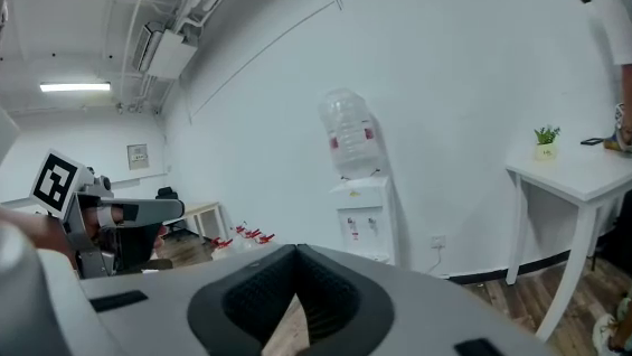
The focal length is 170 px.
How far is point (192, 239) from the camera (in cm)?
283.8
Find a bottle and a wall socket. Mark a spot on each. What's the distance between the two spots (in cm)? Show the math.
Bottle: at (346, 116), depth: about 84.3 cm
Wall socket: at (440, 240), depth: about 80.6 cm
Difference across the image: about 95.1 cm
Depth difference = 84.3 - 80.6 = 3.7 cm
Total distance = sqrt(difference across the image^2 + depth difference^2) = sqrt(95.1^2 + 3.7^2) = 95.2 cm
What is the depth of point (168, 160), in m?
3.422
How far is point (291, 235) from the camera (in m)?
1.479
